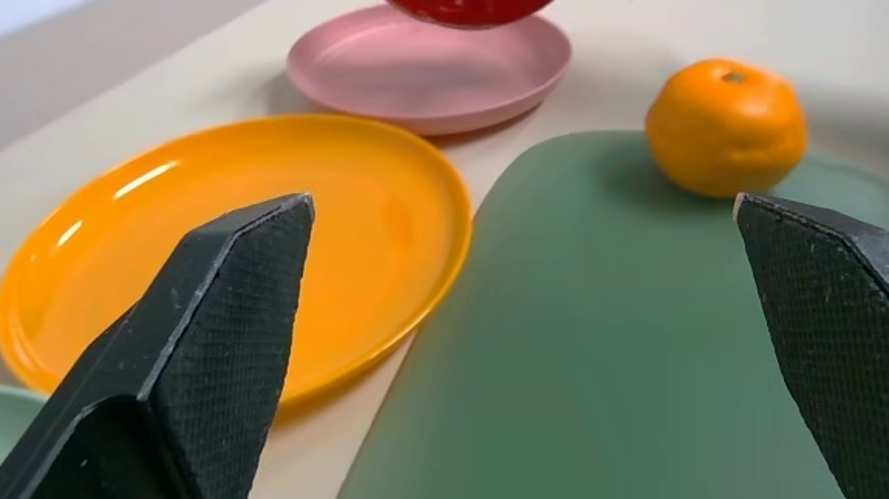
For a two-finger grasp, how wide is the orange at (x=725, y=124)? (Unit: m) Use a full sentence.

The real-world width of the orange at (x=725, y=124) is close to 0.07 m.

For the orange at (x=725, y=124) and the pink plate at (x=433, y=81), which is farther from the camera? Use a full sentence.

Of the orange at (x=725, y=124) and the pink plate at (x=433, y=81), the one sitting further away is the pink plate.

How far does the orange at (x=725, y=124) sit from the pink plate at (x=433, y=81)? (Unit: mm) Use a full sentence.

The real-world distance between the pink plate at (x=433, y=81) and the orange at (x=725, y=124) is approximately 202 mm.

